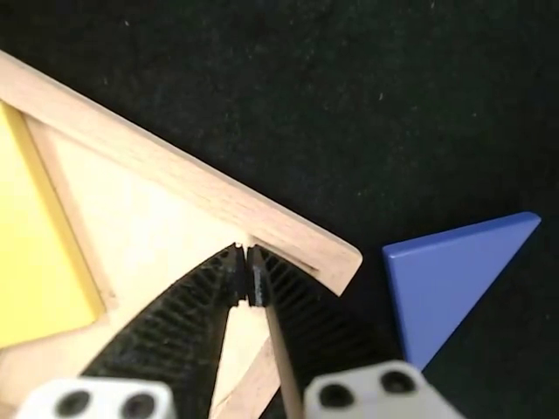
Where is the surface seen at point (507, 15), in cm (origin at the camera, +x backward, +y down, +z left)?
(-11.4, -5.4, -6.7)

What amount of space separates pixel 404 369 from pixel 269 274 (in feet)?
0.14

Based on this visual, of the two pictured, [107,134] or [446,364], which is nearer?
[107,134]

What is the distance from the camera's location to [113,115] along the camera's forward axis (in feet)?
0.37

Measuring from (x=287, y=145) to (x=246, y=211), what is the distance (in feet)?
0.08

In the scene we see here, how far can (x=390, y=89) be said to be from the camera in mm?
118

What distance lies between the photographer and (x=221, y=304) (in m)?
0.10

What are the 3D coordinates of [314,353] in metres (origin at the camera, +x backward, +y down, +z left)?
(-0.084, 0.032, -0.009)

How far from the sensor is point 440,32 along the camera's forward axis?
0.11 meters

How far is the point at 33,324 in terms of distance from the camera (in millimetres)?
122

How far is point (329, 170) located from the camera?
0.12m

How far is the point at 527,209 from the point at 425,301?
0.146ft

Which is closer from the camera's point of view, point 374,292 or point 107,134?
point 107,134

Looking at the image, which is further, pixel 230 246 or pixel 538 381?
pixel 538 381

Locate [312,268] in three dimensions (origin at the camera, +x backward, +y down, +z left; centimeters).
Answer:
(-12.7, 2.1, -1.2)

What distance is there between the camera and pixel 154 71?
0.11m

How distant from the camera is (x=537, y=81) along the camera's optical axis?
0.389ft

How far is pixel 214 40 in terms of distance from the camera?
0.11 m

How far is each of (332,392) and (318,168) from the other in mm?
66

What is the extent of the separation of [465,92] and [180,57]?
0.277 feet

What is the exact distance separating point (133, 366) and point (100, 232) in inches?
2.20
